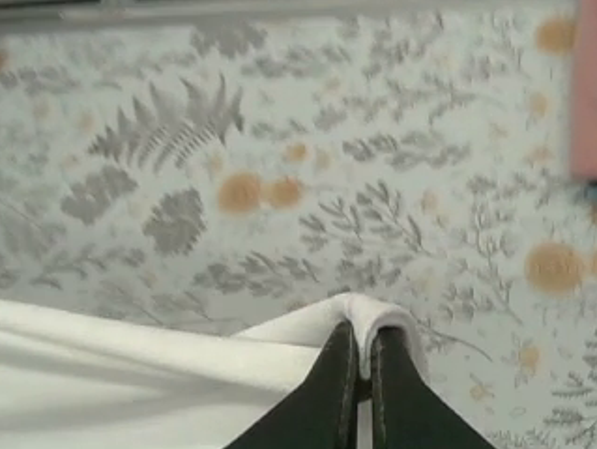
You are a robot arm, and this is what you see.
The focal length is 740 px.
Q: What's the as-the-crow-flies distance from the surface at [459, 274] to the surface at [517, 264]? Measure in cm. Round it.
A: Looks like 4 centimeters.
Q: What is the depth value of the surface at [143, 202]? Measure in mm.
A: Estimated at 652 millimeters.
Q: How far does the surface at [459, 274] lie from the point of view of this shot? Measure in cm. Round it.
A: I'd estimate 52 centimeters.
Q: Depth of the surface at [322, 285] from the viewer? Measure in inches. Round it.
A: Approximately 22 inches.
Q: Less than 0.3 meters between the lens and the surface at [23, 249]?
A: No
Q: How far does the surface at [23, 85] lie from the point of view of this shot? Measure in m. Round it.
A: About 0.77 meters.
